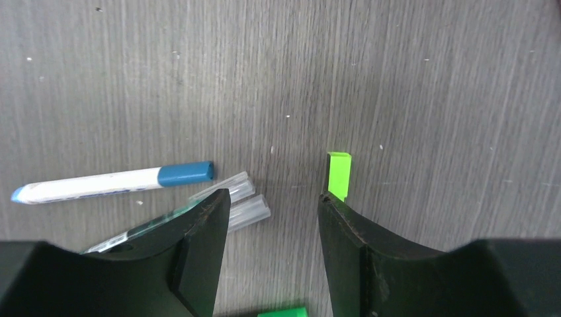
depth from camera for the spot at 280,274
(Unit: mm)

188 millimetres

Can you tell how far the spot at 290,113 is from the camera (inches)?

6.5 inches

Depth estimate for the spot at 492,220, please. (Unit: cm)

17.5 centimetres

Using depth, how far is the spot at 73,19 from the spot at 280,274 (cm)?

19.5 centimetres

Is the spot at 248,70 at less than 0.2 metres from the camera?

Yes

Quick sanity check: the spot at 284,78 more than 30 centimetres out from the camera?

No

